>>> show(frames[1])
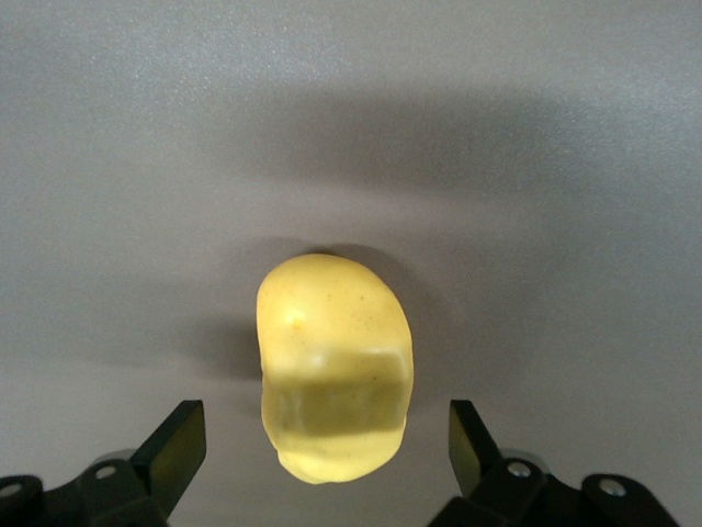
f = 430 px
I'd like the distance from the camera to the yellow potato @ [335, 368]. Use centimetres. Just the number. 13.5
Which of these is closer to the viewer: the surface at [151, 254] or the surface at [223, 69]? surface at [223, 69]
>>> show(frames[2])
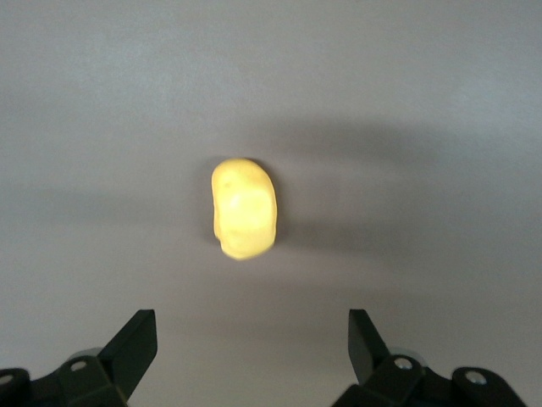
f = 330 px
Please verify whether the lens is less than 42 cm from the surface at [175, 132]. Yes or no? Yes
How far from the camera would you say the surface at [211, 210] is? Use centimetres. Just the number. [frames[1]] 15.4
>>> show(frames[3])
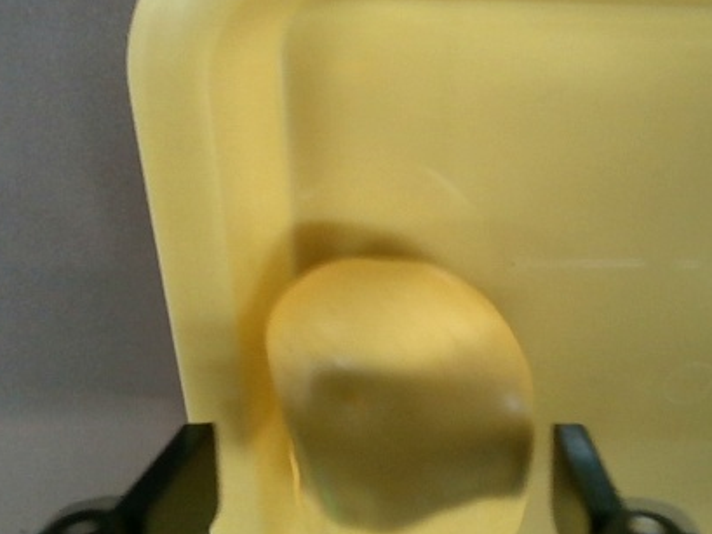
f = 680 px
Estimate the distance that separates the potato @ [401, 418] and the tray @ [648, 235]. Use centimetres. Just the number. 7.7
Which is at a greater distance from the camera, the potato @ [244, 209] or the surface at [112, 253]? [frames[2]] surface at [112, 253]
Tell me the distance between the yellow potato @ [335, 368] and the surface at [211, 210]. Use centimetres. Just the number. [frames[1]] 7.2
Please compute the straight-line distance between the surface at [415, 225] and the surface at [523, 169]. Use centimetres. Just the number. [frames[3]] 3.1
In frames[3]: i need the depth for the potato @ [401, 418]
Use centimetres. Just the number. 15.6
